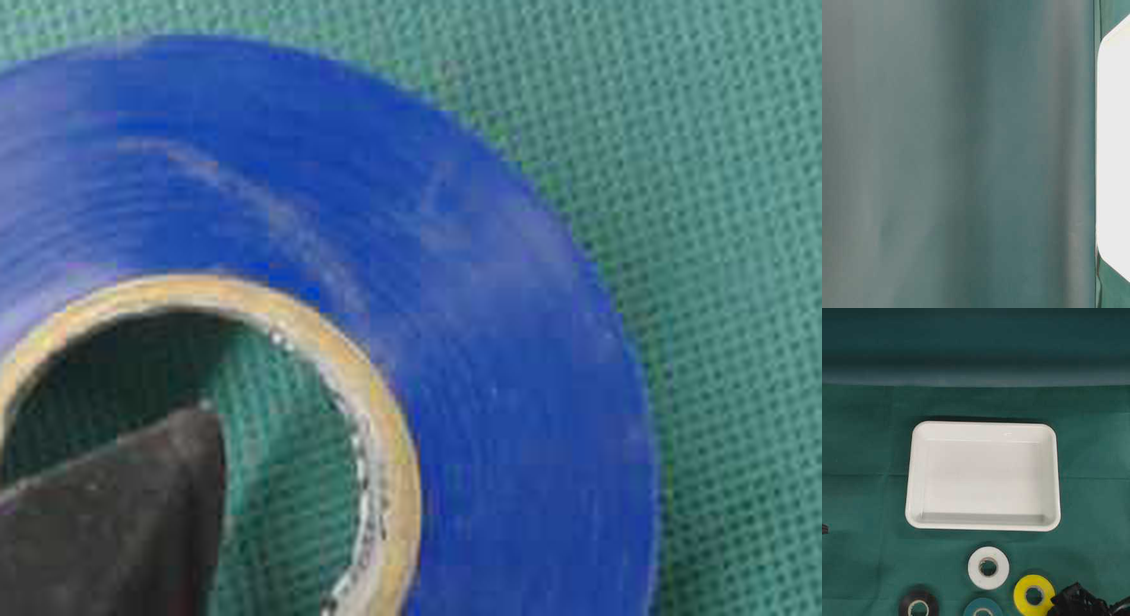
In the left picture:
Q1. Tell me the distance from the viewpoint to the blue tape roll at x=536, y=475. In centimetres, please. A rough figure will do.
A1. 16

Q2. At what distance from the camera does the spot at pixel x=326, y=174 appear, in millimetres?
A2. 161

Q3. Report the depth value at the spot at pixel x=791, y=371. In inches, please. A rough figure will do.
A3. 7

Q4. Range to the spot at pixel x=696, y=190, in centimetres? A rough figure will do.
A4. 18

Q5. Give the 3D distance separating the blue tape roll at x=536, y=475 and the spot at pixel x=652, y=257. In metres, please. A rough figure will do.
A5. 0.03

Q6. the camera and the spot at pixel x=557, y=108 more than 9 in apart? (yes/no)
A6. No.

